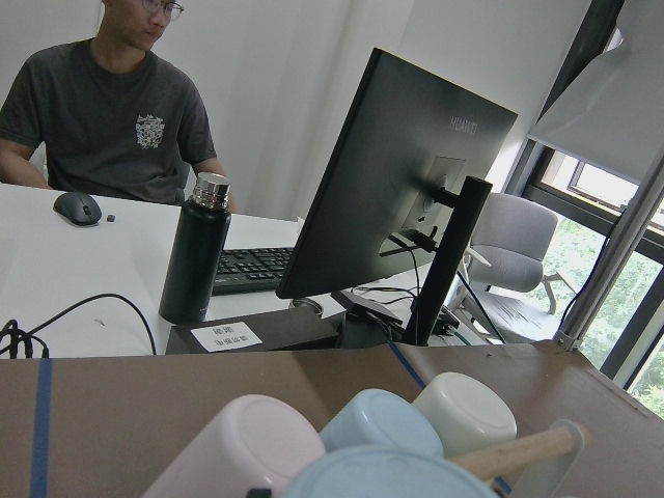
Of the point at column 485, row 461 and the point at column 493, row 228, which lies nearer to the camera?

The point at column 485, row 461

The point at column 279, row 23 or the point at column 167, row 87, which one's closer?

The point at column 167, row 87

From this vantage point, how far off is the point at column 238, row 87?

7.5 feet

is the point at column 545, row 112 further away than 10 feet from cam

No

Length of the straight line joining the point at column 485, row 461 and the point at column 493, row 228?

6.8 feet

